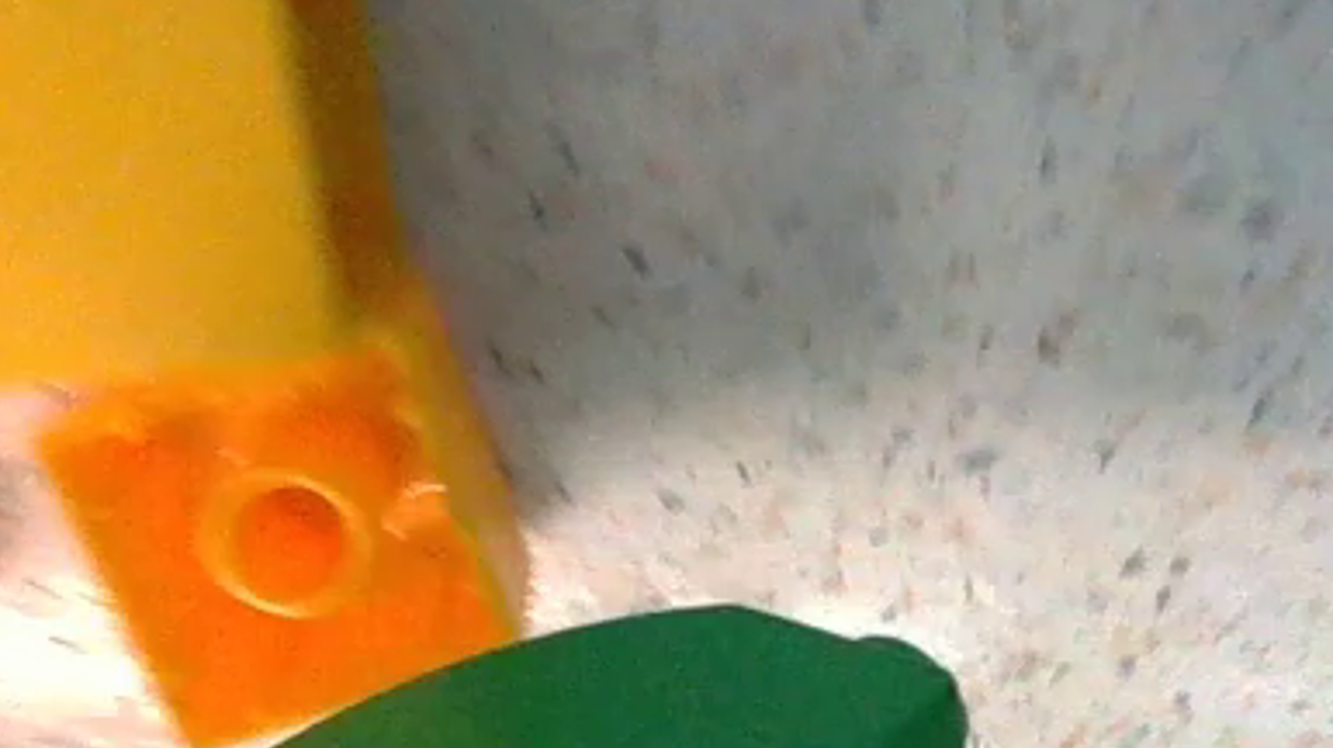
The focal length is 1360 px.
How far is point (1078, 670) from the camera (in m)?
0.142
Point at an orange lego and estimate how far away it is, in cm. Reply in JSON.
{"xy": [302, 538], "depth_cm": 11.5}
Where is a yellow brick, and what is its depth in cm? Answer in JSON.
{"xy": [57, 140], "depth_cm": 9.0}
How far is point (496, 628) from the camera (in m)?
0.117
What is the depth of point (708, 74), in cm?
12.0
